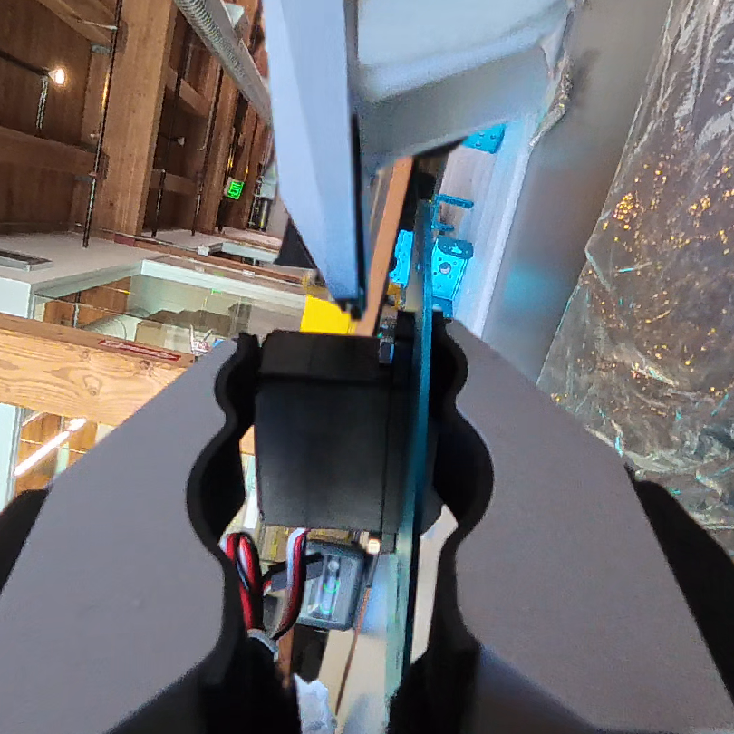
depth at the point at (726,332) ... 7 in
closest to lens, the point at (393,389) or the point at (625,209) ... the point at (393,389)
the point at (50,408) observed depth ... 106 in
